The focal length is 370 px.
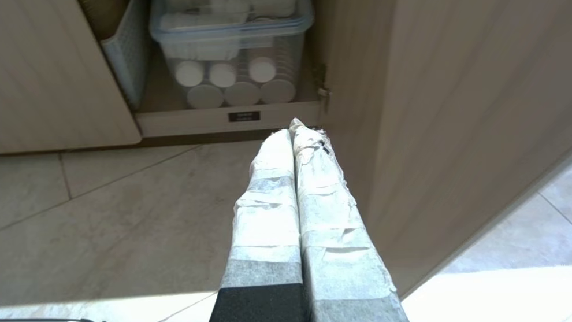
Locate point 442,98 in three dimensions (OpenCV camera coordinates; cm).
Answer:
(14.9, -5.9, 36.2)

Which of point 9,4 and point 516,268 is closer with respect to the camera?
point 9,4

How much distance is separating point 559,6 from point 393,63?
0.226 meters

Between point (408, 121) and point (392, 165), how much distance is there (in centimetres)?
8.0

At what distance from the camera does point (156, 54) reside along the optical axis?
91.2 cm

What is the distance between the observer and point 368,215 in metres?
0.608

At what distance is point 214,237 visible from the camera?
0.762 m

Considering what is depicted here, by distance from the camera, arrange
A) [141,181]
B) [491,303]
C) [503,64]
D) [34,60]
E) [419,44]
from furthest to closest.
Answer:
[141,181] > [491,303] > [34,60] > [419,44] > [503,64]

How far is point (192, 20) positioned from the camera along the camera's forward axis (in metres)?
0.683

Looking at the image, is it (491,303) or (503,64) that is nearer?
(503,64)

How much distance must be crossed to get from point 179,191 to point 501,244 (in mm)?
684

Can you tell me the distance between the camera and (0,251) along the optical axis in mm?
729

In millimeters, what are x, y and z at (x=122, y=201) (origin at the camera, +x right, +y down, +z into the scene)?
(-363, 90, 801)

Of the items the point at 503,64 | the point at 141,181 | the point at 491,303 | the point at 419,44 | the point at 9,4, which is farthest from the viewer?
the point at 141,181

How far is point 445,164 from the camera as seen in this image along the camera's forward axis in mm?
374

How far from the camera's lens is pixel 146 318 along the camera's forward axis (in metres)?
0.669

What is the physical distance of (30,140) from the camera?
78.0 cm

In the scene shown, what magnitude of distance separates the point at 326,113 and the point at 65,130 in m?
0.559

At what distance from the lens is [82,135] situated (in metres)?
0.784

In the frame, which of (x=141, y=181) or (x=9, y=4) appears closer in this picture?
(x=9, y=4)

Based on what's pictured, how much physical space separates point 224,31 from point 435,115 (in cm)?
42.5

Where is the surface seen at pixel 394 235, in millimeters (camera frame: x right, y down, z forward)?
(150, 104, 525)

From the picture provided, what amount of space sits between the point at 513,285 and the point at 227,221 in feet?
1.878
